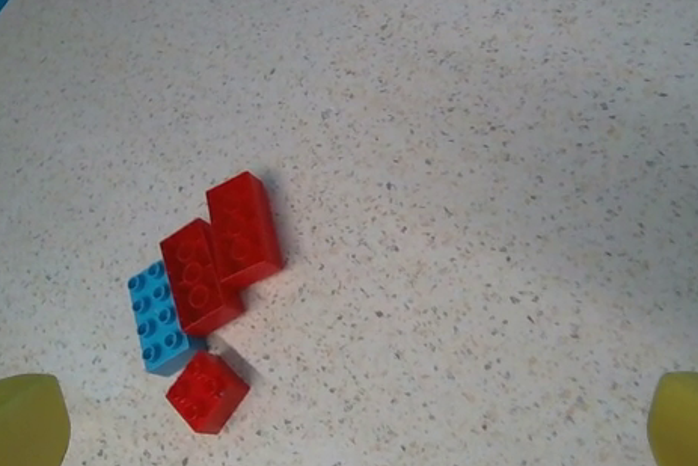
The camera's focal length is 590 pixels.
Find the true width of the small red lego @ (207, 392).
3.6 centimetres.
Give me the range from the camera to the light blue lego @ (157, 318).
34.6 centimetres.
